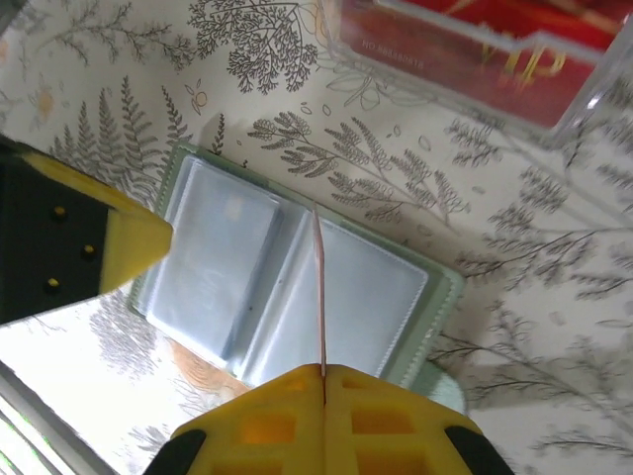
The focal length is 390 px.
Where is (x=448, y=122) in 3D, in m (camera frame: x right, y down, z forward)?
(0.053, -0.047, 0.159)

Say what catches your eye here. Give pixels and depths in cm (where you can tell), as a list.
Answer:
- open card holder [386,297]: 16.6 cm
- red credit card [319,287]

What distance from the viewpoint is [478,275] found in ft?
0.52

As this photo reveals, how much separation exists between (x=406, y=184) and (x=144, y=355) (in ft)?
0.61

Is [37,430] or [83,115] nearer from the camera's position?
[83,115]

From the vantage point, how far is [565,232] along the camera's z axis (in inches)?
5.75

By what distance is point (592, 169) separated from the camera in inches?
5.56

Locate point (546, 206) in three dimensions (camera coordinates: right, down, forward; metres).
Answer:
(0.088, -0.012, 0.148)

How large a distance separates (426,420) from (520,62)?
0.388ft

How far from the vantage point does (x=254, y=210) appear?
181mm

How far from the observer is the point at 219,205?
0.19 metres

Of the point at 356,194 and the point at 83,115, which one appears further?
the point at 83,115

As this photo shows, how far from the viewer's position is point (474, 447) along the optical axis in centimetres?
5.7

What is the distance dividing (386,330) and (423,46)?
0.11m

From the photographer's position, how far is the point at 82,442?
263 millimetres

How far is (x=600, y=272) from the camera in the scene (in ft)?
0.47

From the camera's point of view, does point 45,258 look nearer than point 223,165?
Yes

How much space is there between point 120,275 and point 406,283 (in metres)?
0.12
